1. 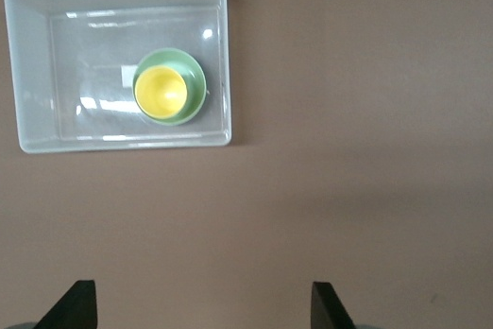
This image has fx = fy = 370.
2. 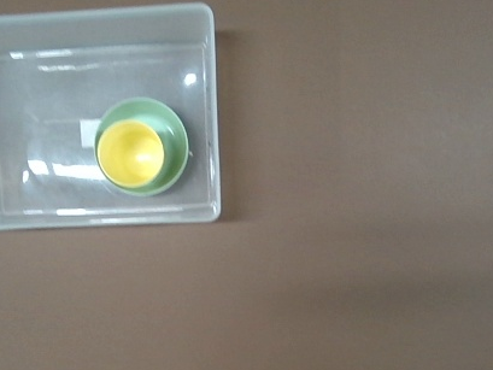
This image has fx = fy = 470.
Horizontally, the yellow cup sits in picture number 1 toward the left.
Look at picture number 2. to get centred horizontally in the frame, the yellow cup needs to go right.
